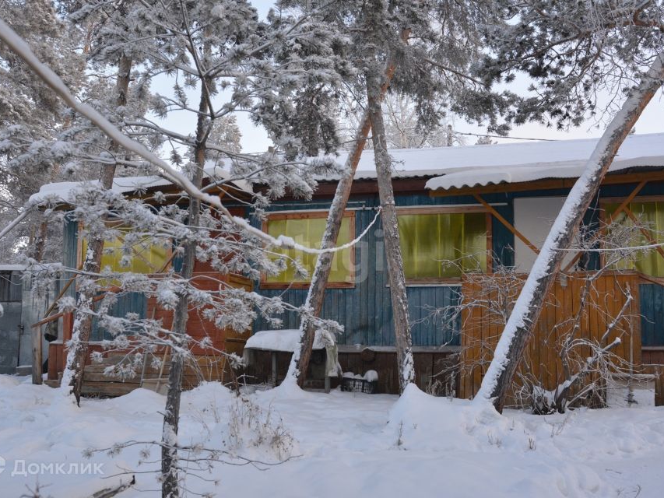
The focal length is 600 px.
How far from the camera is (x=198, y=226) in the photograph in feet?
13.5

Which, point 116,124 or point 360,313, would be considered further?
point 360,313

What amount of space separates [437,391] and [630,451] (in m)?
3.49

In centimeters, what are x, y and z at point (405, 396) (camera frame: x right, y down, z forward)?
(83, 168, 686)

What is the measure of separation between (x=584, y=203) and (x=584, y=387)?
236 centimetres

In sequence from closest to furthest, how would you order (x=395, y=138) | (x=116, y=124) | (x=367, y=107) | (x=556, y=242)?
(x=116, y=124) < (x=556, y=242) < (x=367, y=107) < (x=395, y=138)

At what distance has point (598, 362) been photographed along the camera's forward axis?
7.28 meters

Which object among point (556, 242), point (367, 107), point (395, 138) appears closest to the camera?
point (556, 242)

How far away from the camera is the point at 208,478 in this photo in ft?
17.0

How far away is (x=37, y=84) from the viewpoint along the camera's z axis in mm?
13334

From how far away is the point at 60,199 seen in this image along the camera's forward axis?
4.24 m

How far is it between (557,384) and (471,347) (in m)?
1.16

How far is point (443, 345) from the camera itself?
9335 millimetres

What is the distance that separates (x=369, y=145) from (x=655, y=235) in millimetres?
13042

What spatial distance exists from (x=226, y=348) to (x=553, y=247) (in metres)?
5.38

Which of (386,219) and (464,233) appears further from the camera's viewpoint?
(464,233)

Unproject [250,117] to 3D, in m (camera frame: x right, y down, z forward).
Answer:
(-0.61, -0.98, 4.48)

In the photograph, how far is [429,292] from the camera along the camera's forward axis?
10.2 m

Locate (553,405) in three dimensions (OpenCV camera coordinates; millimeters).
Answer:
(2740, 1938, 7456)

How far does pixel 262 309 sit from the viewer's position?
4.18m

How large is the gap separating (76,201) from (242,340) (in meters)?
6.75

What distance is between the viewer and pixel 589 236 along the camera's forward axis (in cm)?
937
